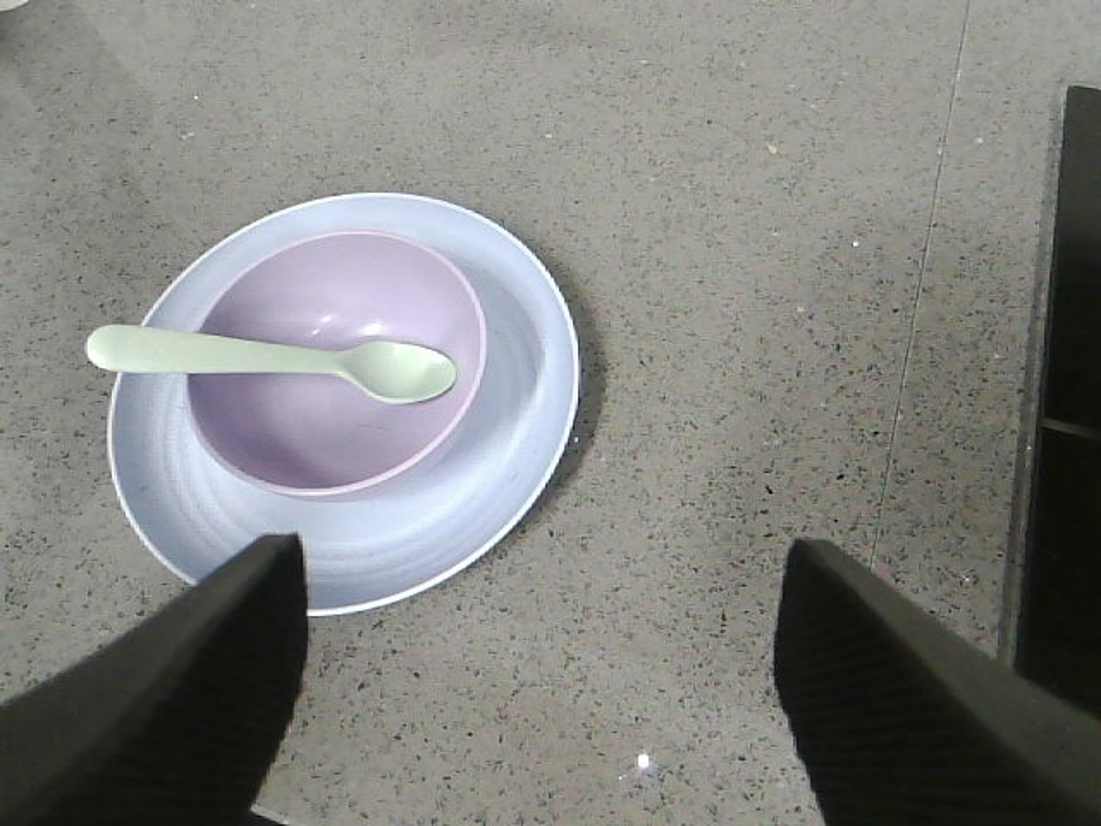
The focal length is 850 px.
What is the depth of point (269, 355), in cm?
37.7
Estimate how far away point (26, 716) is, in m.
0.07
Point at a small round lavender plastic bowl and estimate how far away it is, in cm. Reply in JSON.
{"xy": [307, 437], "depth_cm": 40.2}
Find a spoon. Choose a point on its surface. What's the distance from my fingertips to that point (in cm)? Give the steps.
Where the fingertips would meet: pixel (550, 596), depth ≈ 12.0 cm
Spoon: pixel (391, 370), depth ≈ 40.7 cm
Ahead = object depth - fingertip depth = 40.7 - 12.0 = 28.7 cm
Right of the fingertips ≈ -7.6 cm
Down from the fingertips ≈ -3.6 cm
Total distance = √(ahead² + right² + down²) = √(28.7² + (-7.6)² + (-3.6)²) = 29.9 cm
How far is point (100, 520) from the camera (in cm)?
40.4
